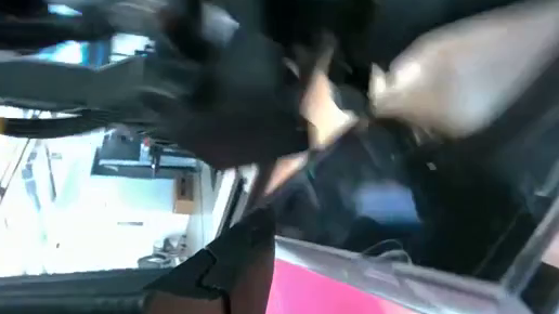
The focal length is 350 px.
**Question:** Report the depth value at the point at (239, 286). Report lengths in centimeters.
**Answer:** 7 centimeters.

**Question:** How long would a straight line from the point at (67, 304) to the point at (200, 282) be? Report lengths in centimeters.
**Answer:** 3 centimeters.

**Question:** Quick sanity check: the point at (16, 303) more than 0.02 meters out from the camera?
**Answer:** Yes.

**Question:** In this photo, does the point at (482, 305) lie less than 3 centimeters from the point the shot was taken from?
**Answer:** No.

